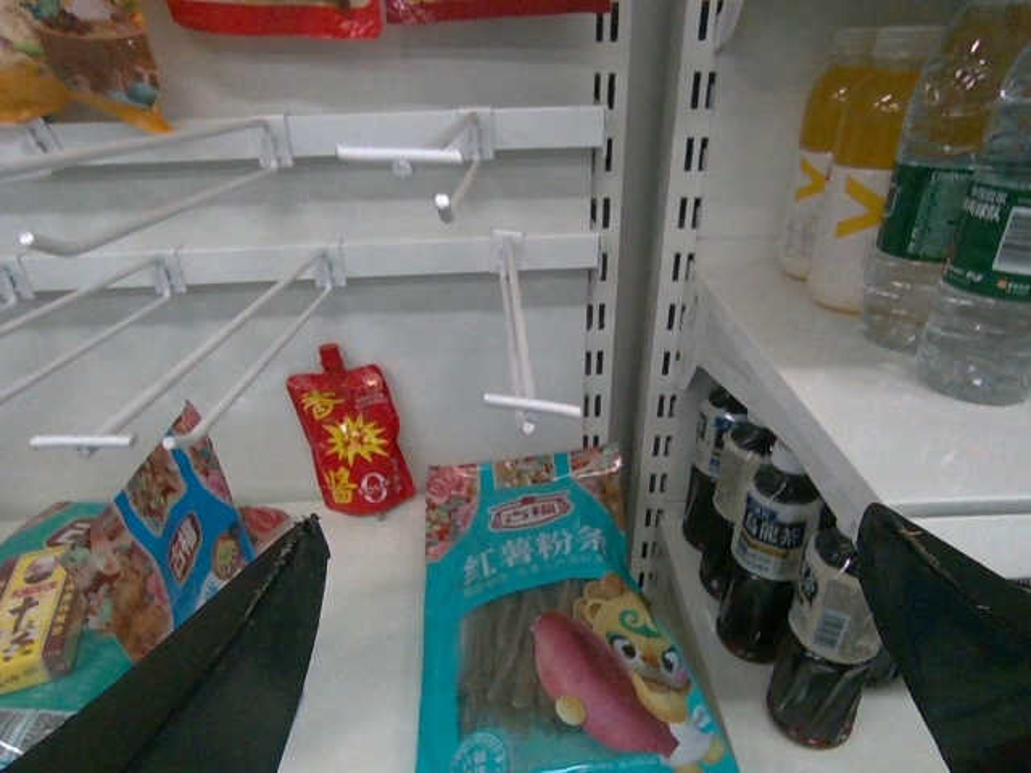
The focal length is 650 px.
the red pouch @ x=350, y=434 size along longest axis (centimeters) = 17.7
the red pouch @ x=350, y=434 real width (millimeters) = 89
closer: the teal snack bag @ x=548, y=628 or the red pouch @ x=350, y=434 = teal snack bag
